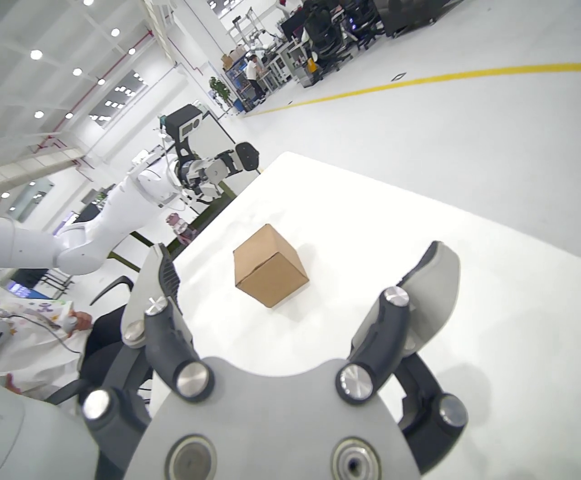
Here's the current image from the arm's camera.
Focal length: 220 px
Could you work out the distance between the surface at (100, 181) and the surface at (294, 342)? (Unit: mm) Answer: Roughly 6711 mm
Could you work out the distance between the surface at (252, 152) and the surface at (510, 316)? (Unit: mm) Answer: Roughly 424 mm
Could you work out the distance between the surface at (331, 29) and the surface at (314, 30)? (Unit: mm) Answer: Roughly 239 mm
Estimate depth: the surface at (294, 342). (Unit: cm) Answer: Roughly 29.0 cm
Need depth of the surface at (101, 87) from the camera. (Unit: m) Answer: Roughly 5.099 m
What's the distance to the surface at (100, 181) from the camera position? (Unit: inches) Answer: Roughly 199.6 in
